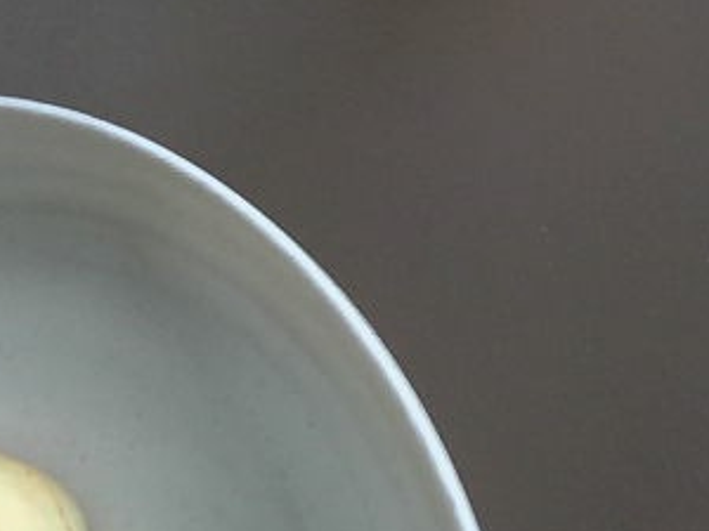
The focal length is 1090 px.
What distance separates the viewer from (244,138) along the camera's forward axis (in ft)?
1.520

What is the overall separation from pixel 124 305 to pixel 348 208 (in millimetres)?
237

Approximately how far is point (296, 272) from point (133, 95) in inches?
13.06

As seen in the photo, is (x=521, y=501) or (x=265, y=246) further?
(x=521, y=501)

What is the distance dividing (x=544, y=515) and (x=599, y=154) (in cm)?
12.9

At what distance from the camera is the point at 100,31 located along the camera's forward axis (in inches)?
19.96

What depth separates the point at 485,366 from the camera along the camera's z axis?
40.4 cm

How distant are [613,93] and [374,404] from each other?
24.2 centimetres

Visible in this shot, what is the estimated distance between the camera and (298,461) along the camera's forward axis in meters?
0.193

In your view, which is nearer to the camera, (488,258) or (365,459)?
(365,459)

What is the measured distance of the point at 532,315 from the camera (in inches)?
15.63

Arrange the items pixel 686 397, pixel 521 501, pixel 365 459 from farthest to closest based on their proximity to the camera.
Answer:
pixel 521 501 → pixel 686 397 → pixel 365 459

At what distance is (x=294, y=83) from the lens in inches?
17.86

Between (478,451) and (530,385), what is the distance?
3.1 centimetres

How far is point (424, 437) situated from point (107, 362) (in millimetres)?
66

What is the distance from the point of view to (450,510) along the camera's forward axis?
0.571 ft

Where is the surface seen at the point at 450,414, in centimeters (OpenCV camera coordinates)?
(3.6, 5.5, 40.9)

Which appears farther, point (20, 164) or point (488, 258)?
point (488, 258)

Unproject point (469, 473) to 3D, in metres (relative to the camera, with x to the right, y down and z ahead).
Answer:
(0.042, 0.075, 0.403)

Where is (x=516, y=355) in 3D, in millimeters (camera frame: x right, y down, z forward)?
(59, 33, 399)

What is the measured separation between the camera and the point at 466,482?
0.404 meters

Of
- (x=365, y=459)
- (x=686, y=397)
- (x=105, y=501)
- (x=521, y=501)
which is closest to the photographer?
(x=365, y=459)

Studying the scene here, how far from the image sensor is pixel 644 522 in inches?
14.68
